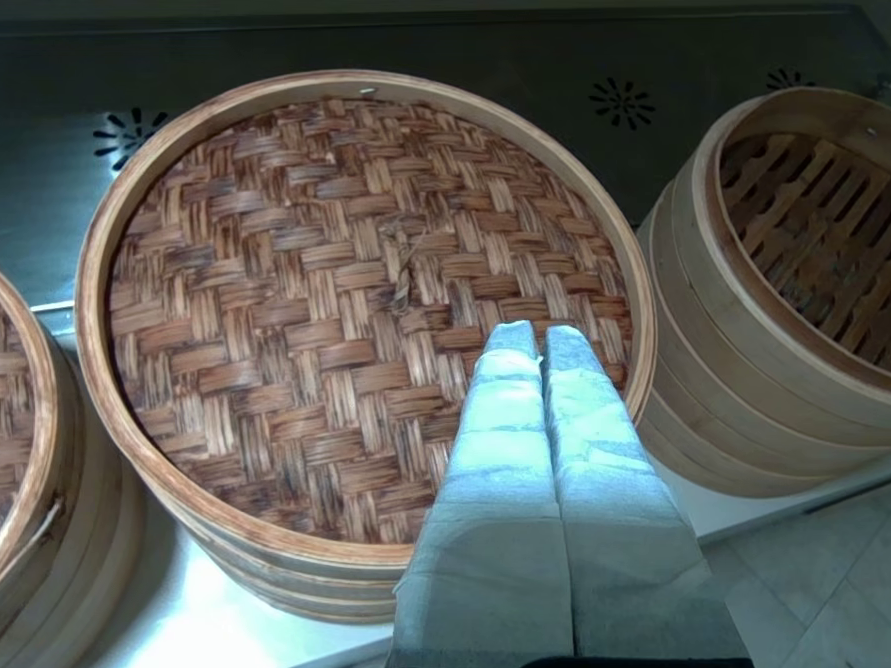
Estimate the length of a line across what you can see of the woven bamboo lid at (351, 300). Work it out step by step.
Actual span ≈ 26.3 cm
Edge pixels: (122, 446), (574, 160)
Span in the image = sqrt((574 - 122)^2 + (446 - 160)^2) = 535 px
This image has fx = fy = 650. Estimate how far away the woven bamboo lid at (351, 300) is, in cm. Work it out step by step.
Depth = focal length * actual span / span in the image = 650 * 26.3 / 535 = 32.0 cm
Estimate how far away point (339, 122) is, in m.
0.343
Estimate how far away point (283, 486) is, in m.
0.263
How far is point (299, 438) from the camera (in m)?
0.269
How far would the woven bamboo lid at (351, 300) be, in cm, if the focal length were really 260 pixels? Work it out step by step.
Depth = focal length * actual span / span in the image = 260 * 26.3 / 535 = 12.8 cm
